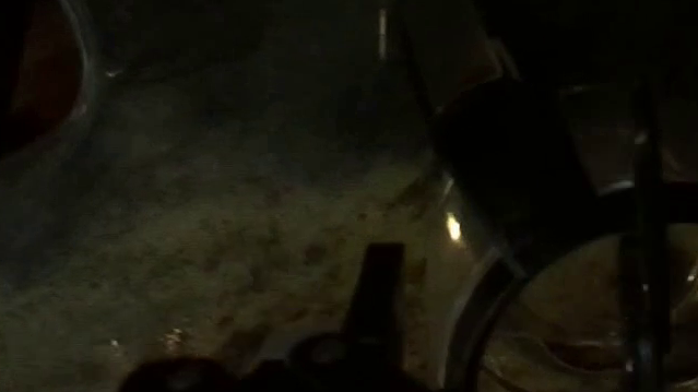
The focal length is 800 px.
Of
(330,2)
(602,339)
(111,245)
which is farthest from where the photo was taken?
(111,245)

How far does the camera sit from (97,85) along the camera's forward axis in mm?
384

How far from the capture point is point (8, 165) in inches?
15.91

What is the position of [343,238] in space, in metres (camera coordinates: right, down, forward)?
(-0.002, 0.020, 0.388)

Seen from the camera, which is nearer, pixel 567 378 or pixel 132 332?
pixel 567 378

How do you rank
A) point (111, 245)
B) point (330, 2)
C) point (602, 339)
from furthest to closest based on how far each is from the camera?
point (111, 245) → point (602, 339) → point (330, 2)

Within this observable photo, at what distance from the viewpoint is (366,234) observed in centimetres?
38.5

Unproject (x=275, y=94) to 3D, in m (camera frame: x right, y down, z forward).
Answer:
(-0.032, -0.046, 0.373)

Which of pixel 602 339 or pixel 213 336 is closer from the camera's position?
pixel 602 339

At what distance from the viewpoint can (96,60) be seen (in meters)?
0.381

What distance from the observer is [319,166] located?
37.9 cm

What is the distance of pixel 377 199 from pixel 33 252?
0.170m

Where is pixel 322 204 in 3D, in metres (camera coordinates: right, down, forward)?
(-0.012, 0.004, 0.385)

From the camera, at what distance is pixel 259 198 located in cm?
38.8

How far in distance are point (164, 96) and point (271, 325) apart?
0.121m

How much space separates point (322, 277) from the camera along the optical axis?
39.5 cm

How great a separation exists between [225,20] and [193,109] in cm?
4.4

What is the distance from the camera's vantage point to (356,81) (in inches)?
14.36

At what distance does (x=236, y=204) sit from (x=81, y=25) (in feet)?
0.341

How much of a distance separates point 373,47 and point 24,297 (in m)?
0.214

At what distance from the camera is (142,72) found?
1.244 ft

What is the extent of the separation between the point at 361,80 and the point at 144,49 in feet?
0.319

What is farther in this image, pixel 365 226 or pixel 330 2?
pixel 365 226
